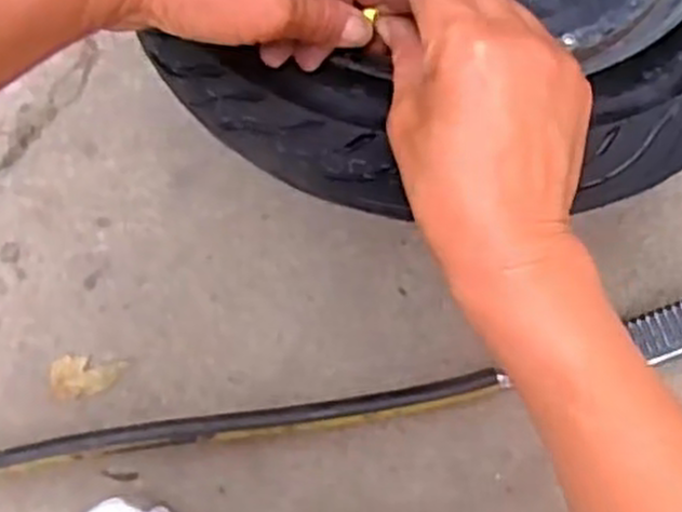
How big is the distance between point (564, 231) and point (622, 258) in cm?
25.1

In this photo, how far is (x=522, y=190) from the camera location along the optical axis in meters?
0.31

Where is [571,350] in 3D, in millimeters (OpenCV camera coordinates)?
(86, 35, 310)

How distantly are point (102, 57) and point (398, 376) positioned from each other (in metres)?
0.29

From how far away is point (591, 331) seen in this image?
315 mm

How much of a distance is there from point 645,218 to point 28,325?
40.9 cm

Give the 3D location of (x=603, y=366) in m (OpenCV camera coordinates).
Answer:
(0.098, 0.041, 0.308)

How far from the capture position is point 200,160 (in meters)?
0.59

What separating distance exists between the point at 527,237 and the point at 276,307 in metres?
0.29

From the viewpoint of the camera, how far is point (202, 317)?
58.3 centimetres

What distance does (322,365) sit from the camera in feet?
1.89

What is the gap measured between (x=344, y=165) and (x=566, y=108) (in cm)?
10.5

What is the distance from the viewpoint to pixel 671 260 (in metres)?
0.55

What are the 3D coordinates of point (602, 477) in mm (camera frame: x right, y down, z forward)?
(96, 81, 305)

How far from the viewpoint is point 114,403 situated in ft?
1.93

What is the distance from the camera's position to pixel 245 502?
0.57 m

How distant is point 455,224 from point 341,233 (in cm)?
26.3

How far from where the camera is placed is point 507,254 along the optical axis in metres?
0.32
